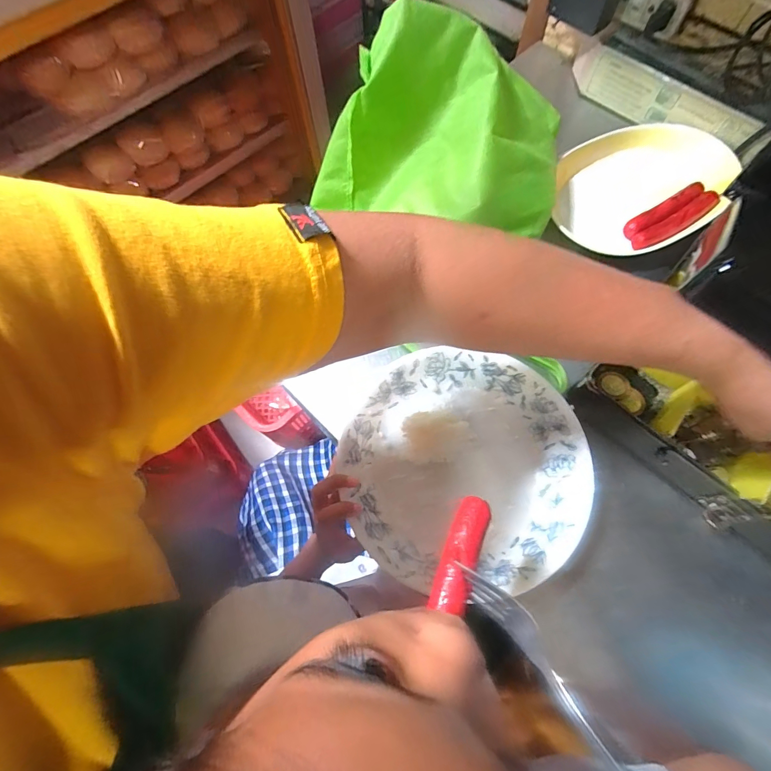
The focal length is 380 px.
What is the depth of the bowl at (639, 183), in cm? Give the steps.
Endpoints: (555, 225), (732, 150)
True span ≈ 22.0 cm
Span in pixels = √((732 - 555)² + (225 - 150)²) = 192 px
Depth = focal length · true span / span in pixels = 380 · 22.0 / 192 = 43.5 cm
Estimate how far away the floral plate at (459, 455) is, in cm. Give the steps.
Endpoints: (335, 470), (594, 470)
True span ≈ 23.1 cm
Span in pixels = 594 - 335 = 259 px
Depth = focal length · true span / span in pixels = 380 · 23.1 / 259 = 33.9 cm
